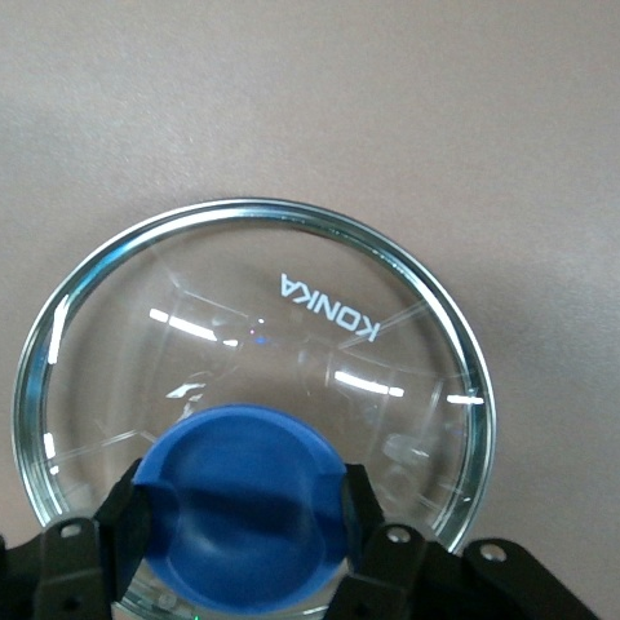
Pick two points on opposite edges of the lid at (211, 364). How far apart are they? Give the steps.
Actual size ≈ 16.7 cm
Opposite edges: (24, 353), (488, 382)
Size in the image = √((488 - 24)² + (382 - 353)²) = 465 px
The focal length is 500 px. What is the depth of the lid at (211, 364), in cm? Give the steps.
Depth = focal length · actual size / size in the image = 500 · 16.7 / 465 = 18.0 cm
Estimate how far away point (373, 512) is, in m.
0.128
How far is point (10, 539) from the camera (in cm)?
21.4
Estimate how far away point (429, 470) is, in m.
0.187
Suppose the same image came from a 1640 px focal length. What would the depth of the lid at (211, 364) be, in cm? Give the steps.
Depth = focal length · actual size / size in the image = 1640 · 16.7 / 465 = 58.9 cm
